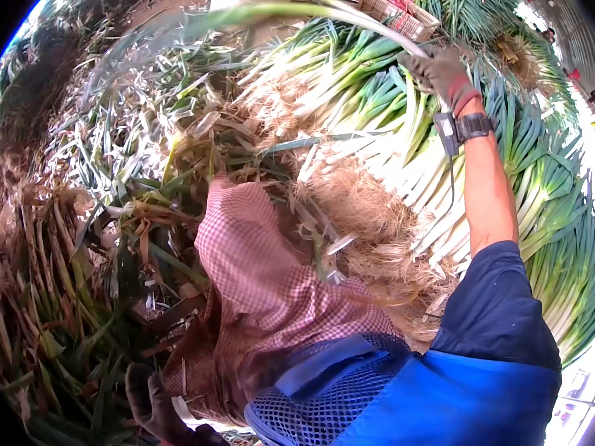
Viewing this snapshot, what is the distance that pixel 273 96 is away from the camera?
2.441 ft

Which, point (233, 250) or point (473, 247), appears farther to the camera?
point (233, 250)

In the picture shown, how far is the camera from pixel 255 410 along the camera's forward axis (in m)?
0.198

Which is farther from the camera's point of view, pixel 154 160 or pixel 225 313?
pixel 154 160

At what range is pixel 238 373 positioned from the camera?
1.238 ft

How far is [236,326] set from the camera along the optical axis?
0.438 m

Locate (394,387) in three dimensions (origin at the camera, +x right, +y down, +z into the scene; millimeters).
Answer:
(97, 169, 171)

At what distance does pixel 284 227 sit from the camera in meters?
0.823

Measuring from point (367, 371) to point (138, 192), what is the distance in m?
0.637

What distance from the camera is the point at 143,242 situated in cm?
44.4

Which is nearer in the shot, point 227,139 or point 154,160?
point 154,160

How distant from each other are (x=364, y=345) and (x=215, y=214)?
325 mm

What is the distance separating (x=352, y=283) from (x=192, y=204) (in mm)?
533

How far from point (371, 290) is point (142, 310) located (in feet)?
2.963

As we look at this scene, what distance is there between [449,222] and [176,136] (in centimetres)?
84.4

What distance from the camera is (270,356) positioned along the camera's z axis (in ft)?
1.199

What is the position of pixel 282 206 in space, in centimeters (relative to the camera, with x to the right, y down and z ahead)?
(-5.7, -6.2, 83.5)

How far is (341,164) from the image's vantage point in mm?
672

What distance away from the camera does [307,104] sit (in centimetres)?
73.0

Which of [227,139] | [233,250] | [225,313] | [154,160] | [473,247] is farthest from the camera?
[227,139]

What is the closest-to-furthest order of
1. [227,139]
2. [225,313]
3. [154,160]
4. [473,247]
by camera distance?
[473,247]
[225,313]
[154,160]
[227,139]

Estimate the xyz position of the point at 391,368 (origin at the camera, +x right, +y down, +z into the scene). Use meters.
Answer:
(0.108, 0.170, 0.209)

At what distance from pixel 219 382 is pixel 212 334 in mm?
131
